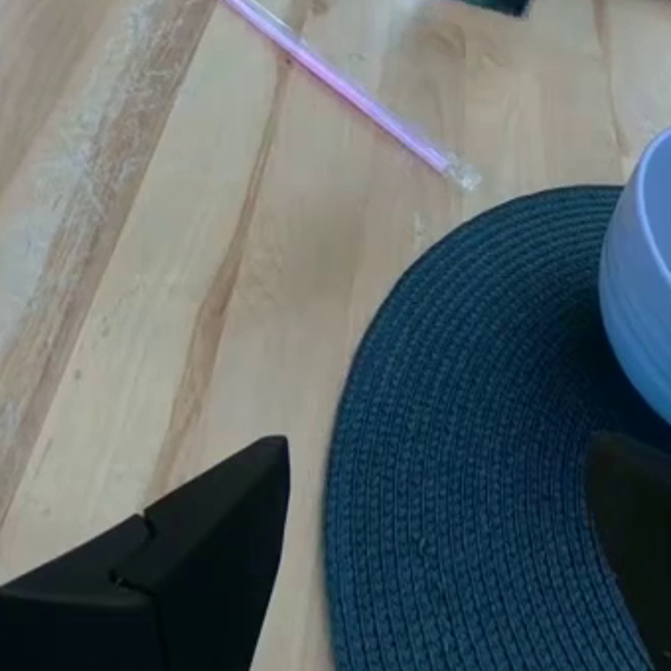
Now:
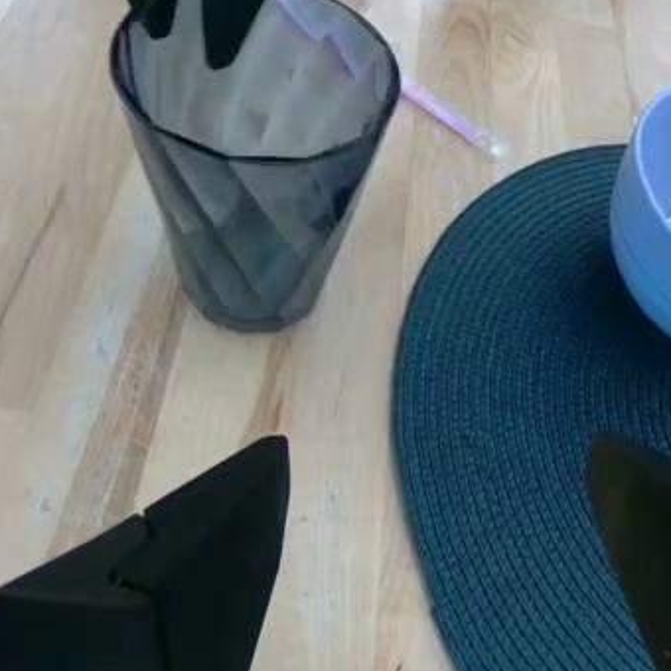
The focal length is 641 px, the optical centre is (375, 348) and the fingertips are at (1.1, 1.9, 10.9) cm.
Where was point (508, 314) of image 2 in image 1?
[472, 382]
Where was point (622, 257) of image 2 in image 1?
[611, 316]
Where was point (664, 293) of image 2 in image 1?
[657, 362]
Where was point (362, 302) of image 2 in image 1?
[293, 366]
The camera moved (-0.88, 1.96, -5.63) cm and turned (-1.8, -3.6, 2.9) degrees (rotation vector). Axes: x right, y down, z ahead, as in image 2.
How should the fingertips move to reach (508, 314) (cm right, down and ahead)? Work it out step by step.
Same point in image 1: (472, 382)
Lens distortion: small
Without the rotation = (472, 382) rotated by (1.8, 3.6, -2.9) degrees = (515, 356)
Disparity in y = 356 - 314 = 42 px
Pixels from centre = 356 - 348 = 8 px
Depth = (focal length * move down - pixels from centre * move ahead) / disparity = (641 * 1.96 - 8 * (-5.63)) / 42 = (1256.36 - (-45.04)) / 42 = 1301.4 / 42 = 31.0 cm
Right of the camera = (x - centre x) * depth / focal length = (508 - 375) * 31.0 / 641 = 6.4 cm
Down from the camera = (y - centre y) * depth / focal length = (314 - 348) * 31.0 / 641 = -1.6 cm
Offset = (right, down, depth) - fingertips = (6.4, -1.6, 31.0) - (1.1, 1.9, 10.9) = (5.3, -3.5, 20.1) cm
If I closed now, would that point be between the fingertips? no
